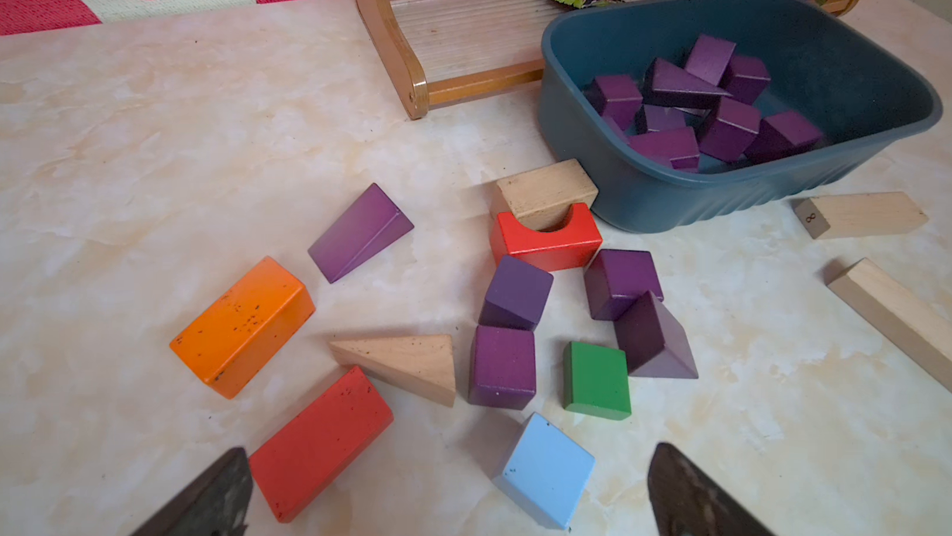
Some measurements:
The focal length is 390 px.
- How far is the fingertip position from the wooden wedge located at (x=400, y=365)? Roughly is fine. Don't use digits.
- Ninety-two millimetres.
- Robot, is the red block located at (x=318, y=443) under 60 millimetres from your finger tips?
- No.
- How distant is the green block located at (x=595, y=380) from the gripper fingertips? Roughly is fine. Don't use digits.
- One hundred twenty-nine millimetres.
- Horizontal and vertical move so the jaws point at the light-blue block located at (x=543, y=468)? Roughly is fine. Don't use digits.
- Right: forty-one millimetres and down: sixty-five millimetres.
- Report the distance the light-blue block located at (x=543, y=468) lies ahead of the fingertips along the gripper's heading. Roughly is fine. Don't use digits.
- Forty-three millimetres.
